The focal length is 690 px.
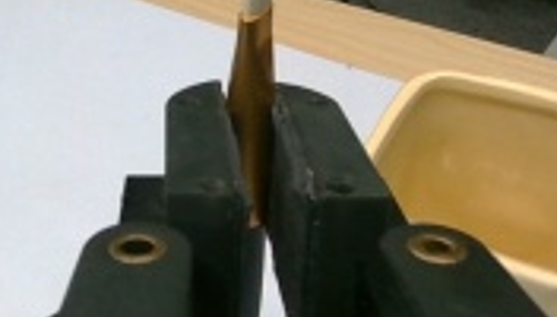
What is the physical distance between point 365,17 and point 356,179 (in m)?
0.479

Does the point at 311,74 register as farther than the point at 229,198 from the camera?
Yes

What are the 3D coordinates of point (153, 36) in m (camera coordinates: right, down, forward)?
(-0.092, -0.089, 0.491)

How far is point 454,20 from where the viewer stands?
173.7 cm

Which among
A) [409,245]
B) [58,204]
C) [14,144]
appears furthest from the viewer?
[14,144]

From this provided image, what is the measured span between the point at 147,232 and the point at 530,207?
22.4 cm

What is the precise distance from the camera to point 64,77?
0.454 meters

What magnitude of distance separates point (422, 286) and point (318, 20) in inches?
19.06

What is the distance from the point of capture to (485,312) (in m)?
0.065

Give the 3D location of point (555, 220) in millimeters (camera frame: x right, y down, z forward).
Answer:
(99, 22, 268)

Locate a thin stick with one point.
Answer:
(251, 36)

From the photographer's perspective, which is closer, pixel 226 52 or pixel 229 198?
pixel 229 198

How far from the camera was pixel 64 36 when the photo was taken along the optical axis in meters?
0.495

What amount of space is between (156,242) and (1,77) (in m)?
0.430

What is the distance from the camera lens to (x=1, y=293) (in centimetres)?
31.9

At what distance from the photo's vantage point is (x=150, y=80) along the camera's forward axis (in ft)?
1.468

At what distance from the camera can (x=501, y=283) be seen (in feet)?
0.226

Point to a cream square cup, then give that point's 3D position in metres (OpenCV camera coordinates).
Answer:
[533,179], at (0.090, 0.007, 0.262)

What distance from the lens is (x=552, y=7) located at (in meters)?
1.770
